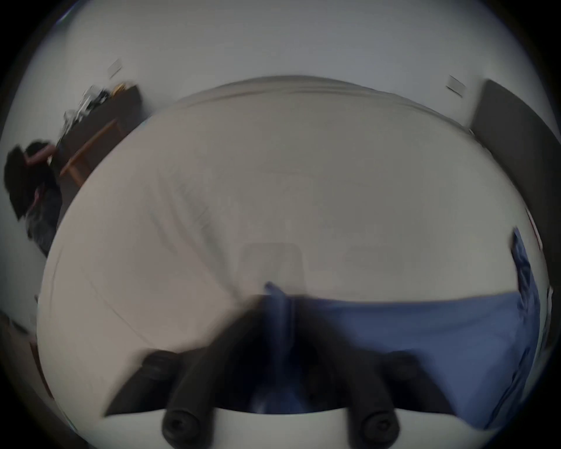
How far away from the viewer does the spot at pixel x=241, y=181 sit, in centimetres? That's 19.0 cm.
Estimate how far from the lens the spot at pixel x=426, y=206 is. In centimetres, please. 15.5 cm from the camera.
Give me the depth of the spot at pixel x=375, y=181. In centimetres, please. That's 18.0 cm.
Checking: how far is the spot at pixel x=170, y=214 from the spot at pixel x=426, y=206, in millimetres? approx 313 mm
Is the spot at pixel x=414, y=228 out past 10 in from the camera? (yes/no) No.
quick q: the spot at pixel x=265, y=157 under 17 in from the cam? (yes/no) Yes.
